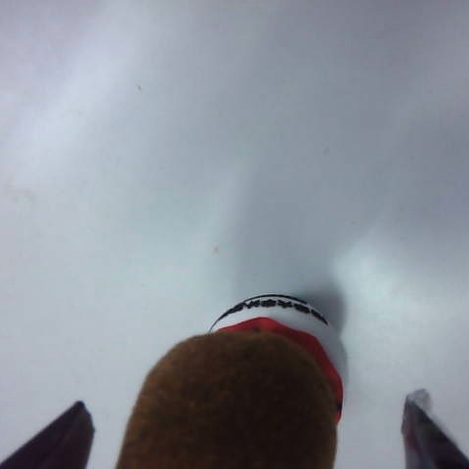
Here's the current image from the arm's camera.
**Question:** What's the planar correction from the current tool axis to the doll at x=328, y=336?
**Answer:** 2.3 cm right, 4.0 cm down.

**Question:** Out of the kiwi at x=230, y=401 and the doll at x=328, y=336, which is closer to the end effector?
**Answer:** The kiwi.

